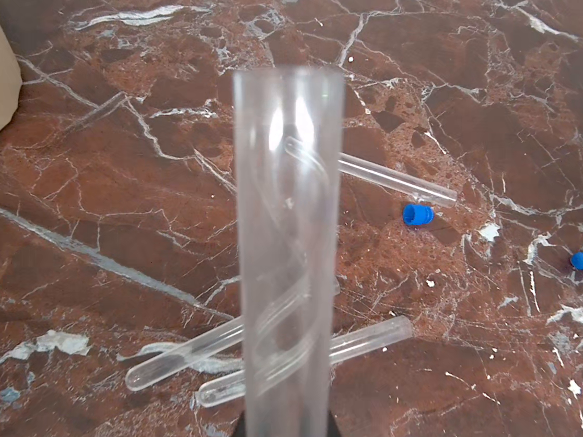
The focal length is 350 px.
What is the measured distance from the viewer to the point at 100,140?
27.8cm

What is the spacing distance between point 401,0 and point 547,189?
0.25m

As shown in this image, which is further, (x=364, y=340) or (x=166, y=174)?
(x=166, y=174)

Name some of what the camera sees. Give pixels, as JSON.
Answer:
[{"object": "clear slender test tube", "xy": [288, 241]}, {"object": "lone clear tube", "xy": [393, 176]}]

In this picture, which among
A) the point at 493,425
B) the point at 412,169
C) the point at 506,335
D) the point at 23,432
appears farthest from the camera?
the point at 412,169

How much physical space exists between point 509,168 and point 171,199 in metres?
0.31

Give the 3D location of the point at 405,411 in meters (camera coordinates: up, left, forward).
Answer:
(-0.124, -0.078, 0.240)

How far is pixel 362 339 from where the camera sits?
0.789 ft

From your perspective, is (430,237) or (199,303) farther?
(430,237)

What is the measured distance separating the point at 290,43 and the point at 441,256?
23.8 cm

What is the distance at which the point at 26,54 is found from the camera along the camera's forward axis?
298 millimetres

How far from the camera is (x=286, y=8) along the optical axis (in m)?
0.37

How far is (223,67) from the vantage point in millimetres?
328

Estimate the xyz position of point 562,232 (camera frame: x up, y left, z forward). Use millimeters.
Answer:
(-12, -245, 322)

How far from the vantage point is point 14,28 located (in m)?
0.30

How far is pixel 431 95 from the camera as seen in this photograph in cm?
36.1

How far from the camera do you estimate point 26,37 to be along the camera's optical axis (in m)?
0.30

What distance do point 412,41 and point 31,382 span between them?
435 mm
